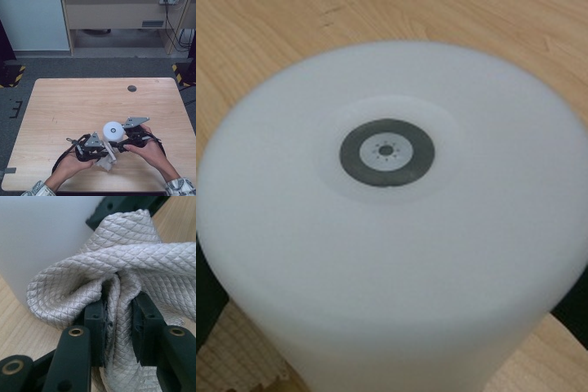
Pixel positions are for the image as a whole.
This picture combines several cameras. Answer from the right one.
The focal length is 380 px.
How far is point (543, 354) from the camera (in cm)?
16.3
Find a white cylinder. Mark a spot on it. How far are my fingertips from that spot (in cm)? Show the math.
Where the fingertips would meet: at (383, 231), depth: about 11.2 cm
White cylinder: at (395, 218), depth: about 6.3 cm
Forward = object depth - fingertip depth = 6.3 - 11.2 = -4.9 cm
Right of the fingertips: about -0.2 cm
Down from the fingertips: about -0.5 cm
Straight-line distance = sqrt(forward^2 + right^2 + down^2) = sqrt((-4.9)^2 + (-0.2)^2 + (-0.5)^2) = 4.9 cm
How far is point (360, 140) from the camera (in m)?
0.073
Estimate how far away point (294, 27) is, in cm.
34.6
